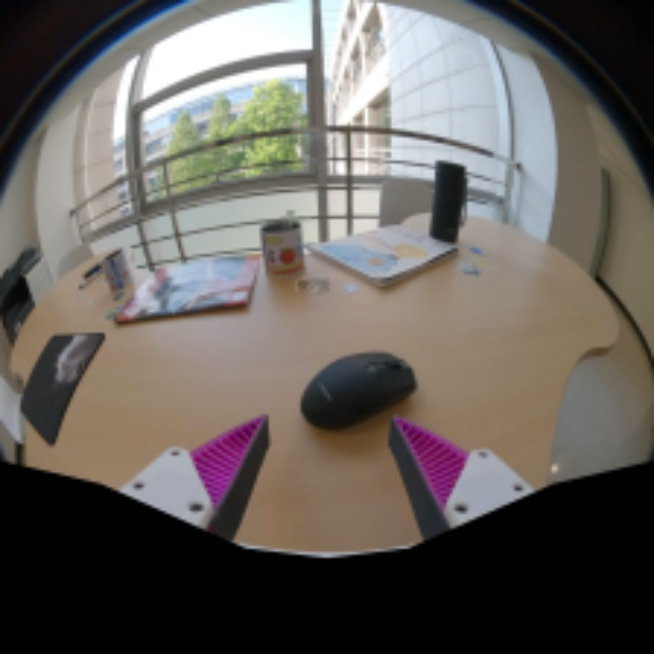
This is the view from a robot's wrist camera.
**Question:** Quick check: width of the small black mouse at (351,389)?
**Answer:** 5.4 cm

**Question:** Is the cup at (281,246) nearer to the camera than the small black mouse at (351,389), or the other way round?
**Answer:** the small black mouse

